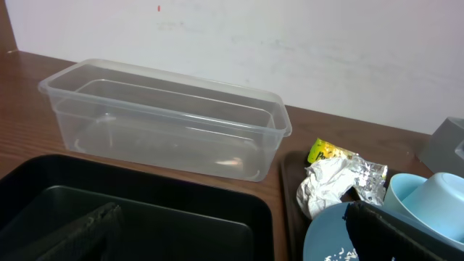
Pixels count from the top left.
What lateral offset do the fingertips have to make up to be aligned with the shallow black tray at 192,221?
Estimate: 48 mm to the left.

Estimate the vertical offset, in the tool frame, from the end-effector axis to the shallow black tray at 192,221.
Go 145 mm down.

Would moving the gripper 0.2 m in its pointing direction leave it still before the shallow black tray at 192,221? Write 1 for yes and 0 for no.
0

